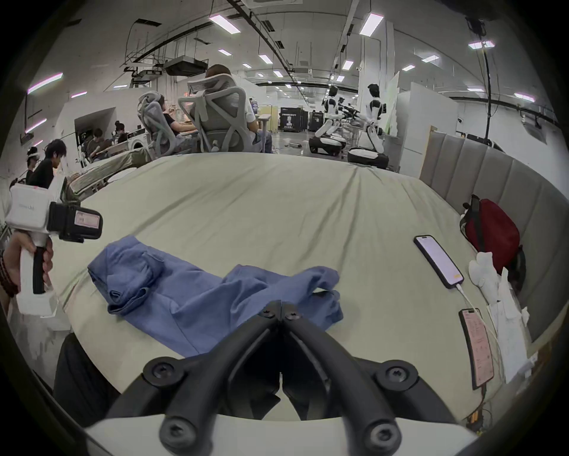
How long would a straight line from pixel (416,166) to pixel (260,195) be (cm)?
306.5 centimetres
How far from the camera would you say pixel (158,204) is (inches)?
16.7 inches
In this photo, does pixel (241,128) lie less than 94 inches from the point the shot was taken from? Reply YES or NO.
YES
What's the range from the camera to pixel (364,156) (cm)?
233.0 centimetres
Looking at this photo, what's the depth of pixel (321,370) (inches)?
1.9 inches
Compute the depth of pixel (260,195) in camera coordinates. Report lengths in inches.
18.8 inches
